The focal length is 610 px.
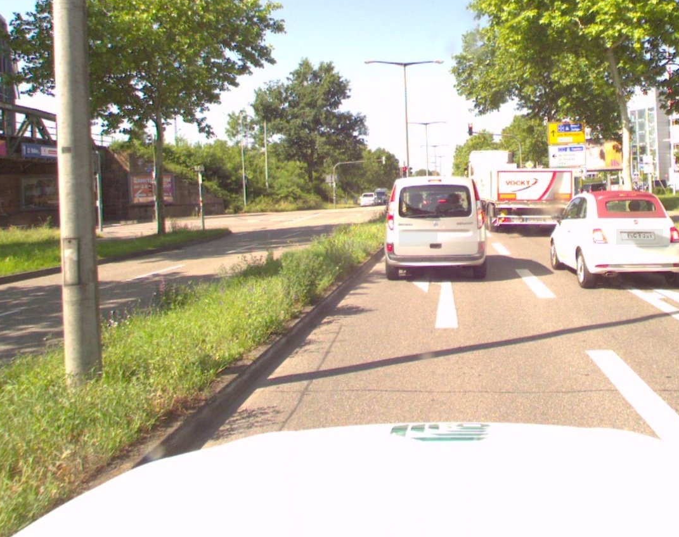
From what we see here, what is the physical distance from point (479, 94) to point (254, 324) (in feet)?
95.9

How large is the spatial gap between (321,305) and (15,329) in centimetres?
396

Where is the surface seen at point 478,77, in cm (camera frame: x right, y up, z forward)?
(791, 1060, 3280)

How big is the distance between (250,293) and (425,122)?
70681mm

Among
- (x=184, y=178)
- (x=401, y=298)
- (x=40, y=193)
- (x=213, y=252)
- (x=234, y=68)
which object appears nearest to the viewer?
(x=401, y=298)

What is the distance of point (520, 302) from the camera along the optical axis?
8113 mm

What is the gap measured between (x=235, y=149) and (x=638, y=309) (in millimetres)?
71478

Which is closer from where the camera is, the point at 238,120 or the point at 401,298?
the point at 401,298

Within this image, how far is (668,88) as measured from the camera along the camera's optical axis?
21223mm

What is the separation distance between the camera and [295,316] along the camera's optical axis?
708cm

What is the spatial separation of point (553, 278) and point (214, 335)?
639 centimetres

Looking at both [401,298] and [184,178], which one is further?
[184,178]

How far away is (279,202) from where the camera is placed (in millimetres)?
67246

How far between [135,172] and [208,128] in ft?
102

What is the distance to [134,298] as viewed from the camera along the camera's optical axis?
10797 millimetres

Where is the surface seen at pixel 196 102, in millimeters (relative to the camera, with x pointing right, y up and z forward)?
(-6630, 7921, 30015)

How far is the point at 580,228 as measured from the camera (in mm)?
9290

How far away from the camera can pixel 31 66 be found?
2566 centimetres

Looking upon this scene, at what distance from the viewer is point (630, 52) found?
1978 centimetres

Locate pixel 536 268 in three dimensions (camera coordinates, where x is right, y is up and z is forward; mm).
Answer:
(3832, -4, 11462)

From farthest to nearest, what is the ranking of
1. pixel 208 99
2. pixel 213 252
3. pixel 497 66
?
1. pixel 497 66
2. pixel 208 99
3. pixel 213 252

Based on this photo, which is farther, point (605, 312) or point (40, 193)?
point (40, 193)

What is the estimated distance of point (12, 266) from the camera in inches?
621
